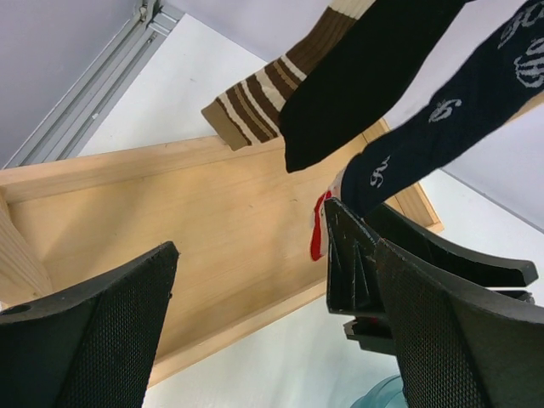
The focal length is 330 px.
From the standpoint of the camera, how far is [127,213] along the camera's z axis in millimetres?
387

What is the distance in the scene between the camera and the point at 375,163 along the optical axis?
0.220m

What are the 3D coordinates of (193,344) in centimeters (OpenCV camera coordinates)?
(-8.3, 13.8, 32.8)

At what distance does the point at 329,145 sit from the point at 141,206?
0.780ft

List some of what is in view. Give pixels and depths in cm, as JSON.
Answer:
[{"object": "black sock", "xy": [356, 76], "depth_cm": 25.7}, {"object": "navy sock", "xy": [460, 110], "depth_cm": 17.7}, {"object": "striped sock", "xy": [264, 94], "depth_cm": 34.3}]

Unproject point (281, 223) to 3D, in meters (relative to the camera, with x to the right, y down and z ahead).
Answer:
(0.007, 0.027, 0.473)

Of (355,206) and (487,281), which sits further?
(355,206)

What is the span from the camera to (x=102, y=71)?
0.484 m

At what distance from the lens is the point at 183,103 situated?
48.4 centimetres

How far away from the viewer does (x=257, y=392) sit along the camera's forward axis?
381mm

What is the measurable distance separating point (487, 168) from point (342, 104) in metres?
0.574

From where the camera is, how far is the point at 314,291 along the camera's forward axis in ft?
1.320

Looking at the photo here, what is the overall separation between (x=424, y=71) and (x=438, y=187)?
235 millimetres

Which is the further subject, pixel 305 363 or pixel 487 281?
pixel 305 363

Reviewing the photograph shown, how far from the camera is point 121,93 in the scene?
451 millimetres

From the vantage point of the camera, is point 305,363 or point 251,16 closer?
point 305,363

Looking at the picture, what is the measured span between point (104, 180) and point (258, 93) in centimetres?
20.1

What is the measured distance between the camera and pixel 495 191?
2.447 feet
